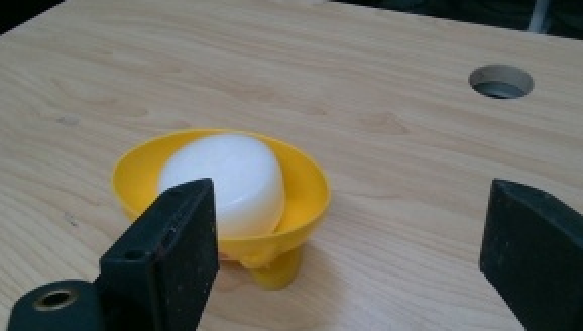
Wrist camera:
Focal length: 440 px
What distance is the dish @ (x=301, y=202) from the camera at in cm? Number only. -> 23.9
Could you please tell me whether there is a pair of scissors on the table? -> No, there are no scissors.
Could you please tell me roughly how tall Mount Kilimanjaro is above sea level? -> About 5,895 metres
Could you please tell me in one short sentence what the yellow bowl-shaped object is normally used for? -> It is normally used for holding small items.
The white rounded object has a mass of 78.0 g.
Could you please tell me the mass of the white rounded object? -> 78.0 g
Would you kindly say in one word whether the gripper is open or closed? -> Open
